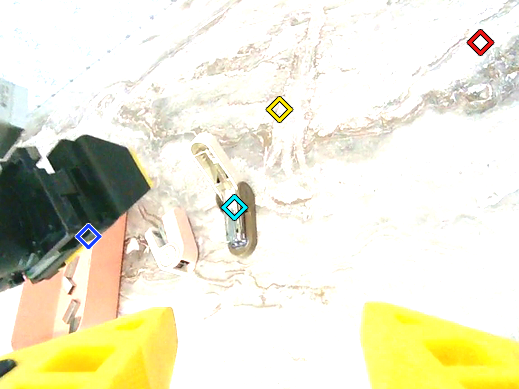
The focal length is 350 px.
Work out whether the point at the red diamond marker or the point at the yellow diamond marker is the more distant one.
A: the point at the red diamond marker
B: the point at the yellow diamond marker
B
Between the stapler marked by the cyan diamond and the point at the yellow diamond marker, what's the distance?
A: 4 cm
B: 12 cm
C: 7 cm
B
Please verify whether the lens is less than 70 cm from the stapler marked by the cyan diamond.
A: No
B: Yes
B
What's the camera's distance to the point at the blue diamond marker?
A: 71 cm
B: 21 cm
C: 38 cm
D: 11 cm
B
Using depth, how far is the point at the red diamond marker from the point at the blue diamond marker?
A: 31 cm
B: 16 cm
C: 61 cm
A
